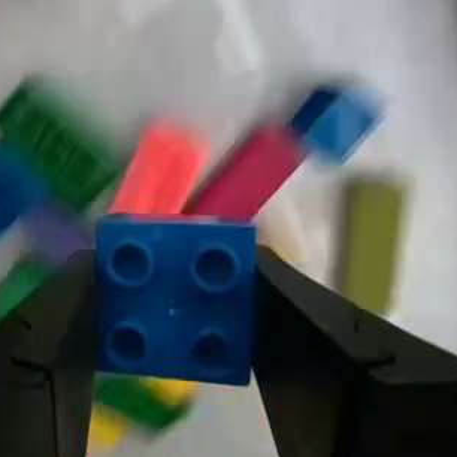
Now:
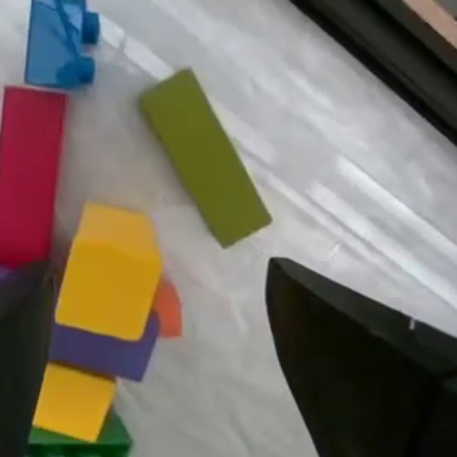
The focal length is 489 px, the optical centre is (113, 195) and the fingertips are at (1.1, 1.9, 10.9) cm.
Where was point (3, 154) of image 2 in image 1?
[236, 169]
